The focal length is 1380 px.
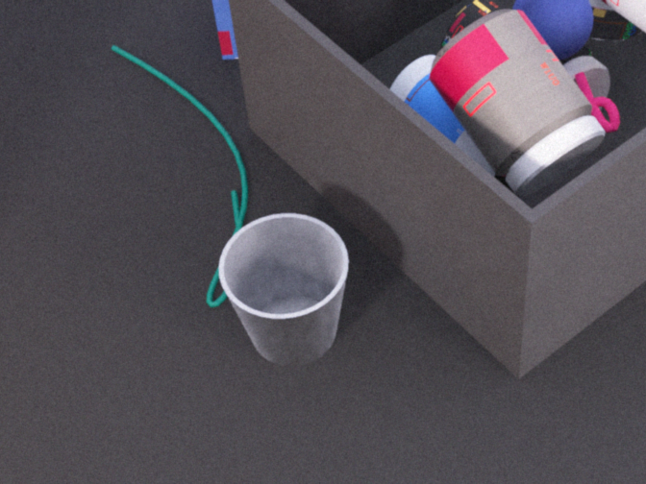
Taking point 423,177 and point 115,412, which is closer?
point 423,177

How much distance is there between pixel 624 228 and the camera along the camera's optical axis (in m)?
0.876

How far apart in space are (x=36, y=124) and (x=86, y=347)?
0.218 meters

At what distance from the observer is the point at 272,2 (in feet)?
2.978

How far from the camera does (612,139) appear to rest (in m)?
1.035

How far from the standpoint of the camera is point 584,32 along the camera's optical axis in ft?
3.088

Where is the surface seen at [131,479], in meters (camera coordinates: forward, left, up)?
(0.895, 0.123, -0.153)

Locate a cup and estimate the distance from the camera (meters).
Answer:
(286, 282), 0.959 meters

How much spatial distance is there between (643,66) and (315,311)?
37.4 centimetres

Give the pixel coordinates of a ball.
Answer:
(559, 23)

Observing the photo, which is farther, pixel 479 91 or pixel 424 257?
pixel 424 257

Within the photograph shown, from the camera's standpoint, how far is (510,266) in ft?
2.742

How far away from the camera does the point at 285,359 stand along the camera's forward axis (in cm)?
92.8

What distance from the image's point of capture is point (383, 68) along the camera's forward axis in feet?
3.594

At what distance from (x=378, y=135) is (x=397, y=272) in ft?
0.425

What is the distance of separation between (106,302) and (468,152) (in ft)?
0.908

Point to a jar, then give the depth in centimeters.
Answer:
(515, 100), 84.7 centimeters

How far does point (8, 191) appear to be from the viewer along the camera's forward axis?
1.049 meters

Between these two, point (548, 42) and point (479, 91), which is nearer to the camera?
point (479, 91)

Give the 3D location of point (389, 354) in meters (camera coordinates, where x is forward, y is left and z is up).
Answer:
(0.938, -0.045, -0.077)
